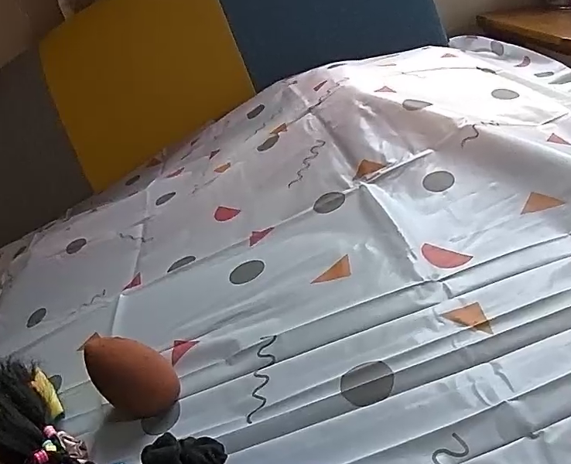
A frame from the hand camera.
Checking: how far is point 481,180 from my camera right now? Approximately 36.8 cm.
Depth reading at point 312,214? Approximately 42.4 cm.
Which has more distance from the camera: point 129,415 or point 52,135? Point 52,135.
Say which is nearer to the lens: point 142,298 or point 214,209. Point 142,298.
